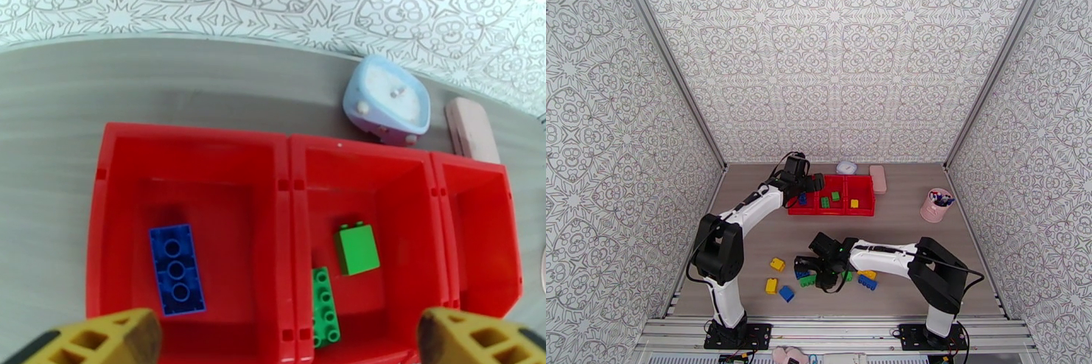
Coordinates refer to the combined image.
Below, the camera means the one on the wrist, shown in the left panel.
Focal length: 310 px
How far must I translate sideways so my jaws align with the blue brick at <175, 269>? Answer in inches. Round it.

3 in left, more or less.

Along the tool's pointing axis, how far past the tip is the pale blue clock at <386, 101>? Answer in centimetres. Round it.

Roughly 24 cm ahead of the tips.

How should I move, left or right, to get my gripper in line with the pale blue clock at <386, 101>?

From what I can see, right.

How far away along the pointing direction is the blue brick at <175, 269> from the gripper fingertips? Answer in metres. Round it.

Still 0.10 m.

